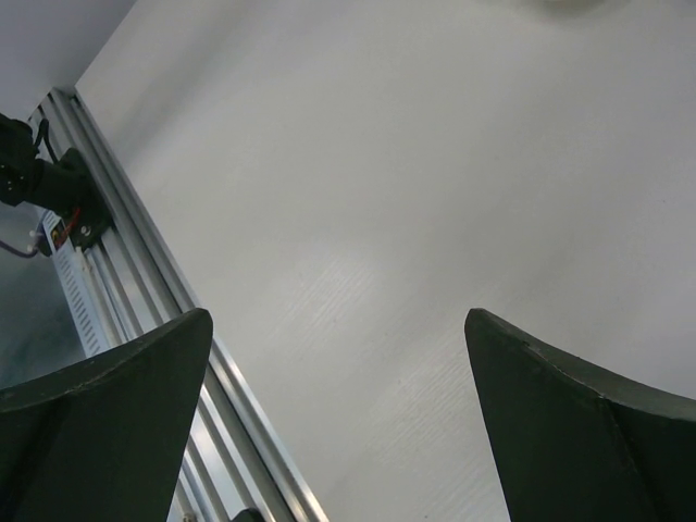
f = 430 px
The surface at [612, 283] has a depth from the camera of 11in.
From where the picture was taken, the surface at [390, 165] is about 15in away.
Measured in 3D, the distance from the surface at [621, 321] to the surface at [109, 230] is 23in.
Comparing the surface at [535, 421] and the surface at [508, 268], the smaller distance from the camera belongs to the surface at [535, 421].
